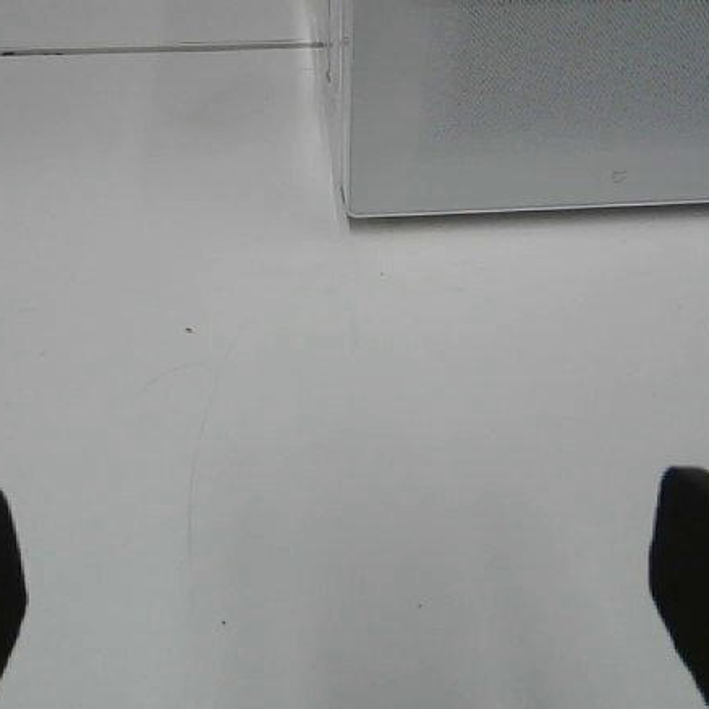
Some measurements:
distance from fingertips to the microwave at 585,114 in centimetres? roughly 43.2 cm
